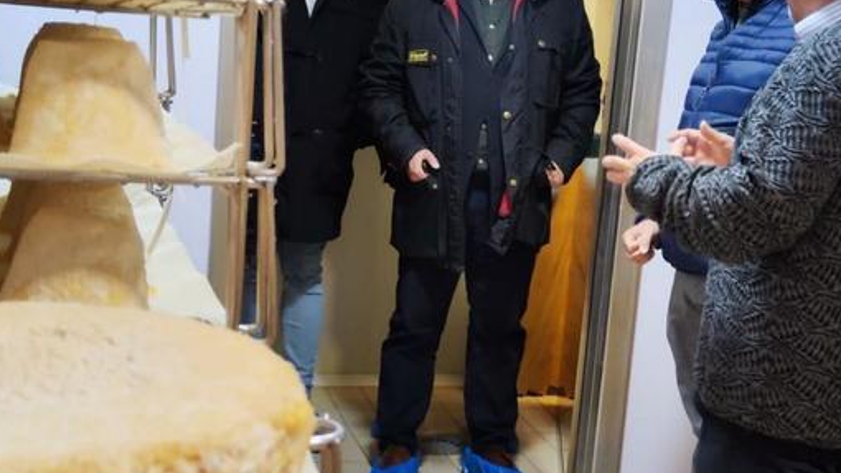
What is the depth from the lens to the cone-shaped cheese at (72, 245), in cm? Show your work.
Edges: (0, 292), (149, 292)
Physical span parallel to the image plane ≈ 17.5 cm
Span in the image = 149 − 0 = 149 px
Focal length ≈ 1080 px
Depth = focal length × physical span / span in the image = 1080 × 17.5 / 149 = 126.8 cm
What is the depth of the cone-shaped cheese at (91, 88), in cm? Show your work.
Edges: (9, 147), (169, 147)
Physical span parallel to the image plane ≈ 18.0 cm
Span in the image = 169 − 9 = 160 px
Depth = focal length × physical span / span in the image = 1080 × 18.0 / 160 = 121.5 cm
